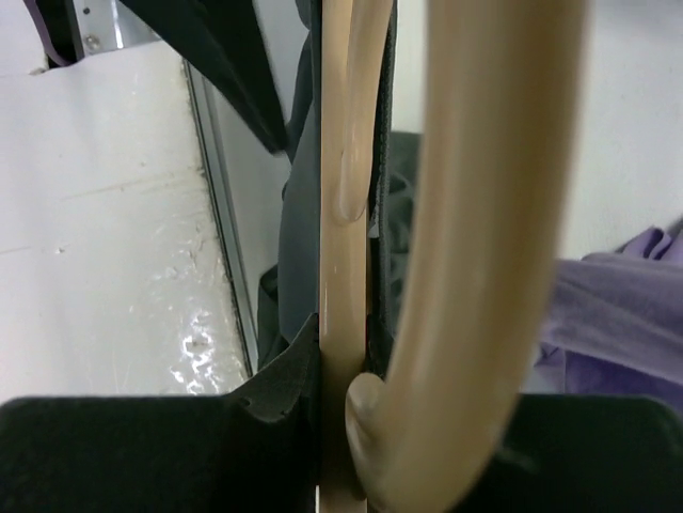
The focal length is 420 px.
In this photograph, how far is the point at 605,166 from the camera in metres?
0.40

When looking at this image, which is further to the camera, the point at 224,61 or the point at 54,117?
the point at 54,117

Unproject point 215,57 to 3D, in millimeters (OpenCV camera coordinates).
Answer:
(-33, -51, 106)

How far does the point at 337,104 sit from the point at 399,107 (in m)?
0.31

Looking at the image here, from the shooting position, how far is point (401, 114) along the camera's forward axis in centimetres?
40.0

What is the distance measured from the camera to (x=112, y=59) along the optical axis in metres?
0.39

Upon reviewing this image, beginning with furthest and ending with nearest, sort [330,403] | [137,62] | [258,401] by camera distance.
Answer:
[137,62], [330,403], [258,401]

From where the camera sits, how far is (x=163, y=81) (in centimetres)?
39.3

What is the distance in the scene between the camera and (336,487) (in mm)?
98

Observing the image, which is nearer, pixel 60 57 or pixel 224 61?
pixel 224 61

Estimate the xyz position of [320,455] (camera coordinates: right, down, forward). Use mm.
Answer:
(-6, 47, 101)

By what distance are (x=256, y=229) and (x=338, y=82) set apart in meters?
0.30

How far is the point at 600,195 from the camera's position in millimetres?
402

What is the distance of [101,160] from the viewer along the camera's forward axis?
395mm

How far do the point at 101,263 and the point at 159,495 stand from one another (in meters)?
0.43

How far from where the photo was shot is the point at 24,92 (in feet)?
1.30

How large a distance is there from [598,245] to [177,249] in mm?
403
